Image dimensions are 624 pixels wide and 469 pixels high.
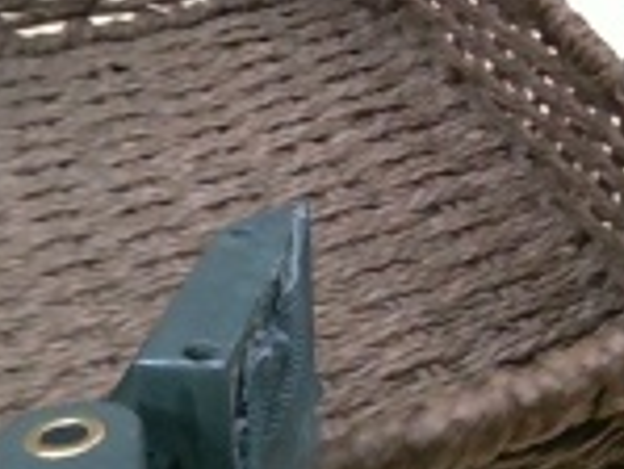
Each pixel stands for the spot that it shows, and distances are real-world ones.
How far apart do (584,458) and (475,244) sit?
13.9 centimetres

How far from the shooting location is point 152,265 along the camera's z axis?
0.895 ft

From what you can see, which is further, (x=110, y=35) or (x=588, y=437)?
(x=110, y=35)

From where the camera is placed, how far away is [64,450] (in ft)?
0.233

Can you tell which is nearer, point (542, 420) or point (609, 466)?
point (542, 420)

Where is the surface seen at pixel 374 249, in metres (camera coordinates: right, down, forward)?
(0.019, 0.004, 0.273)

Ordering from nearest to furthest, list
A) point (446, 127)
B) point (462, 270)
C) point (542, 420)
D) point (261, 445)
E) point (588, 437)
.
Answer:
1. point (261, 445)
2. point (542, 420)
3. point (588, 437)
4. point (462, 270)
5. point (446, 127)

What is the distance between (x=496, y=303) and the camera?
0.257 m

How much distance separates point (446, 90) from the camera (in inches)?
12.50

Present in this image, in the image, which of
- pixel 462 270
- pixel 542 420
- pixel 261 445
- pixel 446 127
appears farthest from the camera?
pixel 446 127

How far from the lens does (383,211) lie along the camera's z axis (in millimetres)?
282

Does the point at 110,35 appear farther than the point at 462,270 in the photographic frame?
Yes

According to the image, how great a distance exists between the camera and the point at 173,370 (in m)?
0.076

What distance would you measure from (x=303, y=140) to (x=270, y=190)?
0.024 m

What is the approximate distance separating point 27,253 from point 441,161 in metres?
0.129

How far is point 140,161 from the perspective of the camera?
30.2 centimetres

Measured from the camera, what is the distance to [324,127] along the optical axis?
307 millimetres

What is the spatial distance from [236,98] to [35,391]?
12.3 cm

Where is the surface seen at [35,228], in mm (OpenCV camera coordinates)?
(-81, -2, 285)

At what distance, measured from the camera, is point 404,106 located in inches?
12.31

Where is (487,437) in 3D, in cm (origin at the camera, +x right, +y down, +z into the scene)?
(2.1, 2.4, 10.7)

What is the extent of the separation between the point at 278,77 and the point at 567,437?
0.714 ft

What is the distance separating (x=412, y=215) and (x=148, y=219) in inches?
3.16
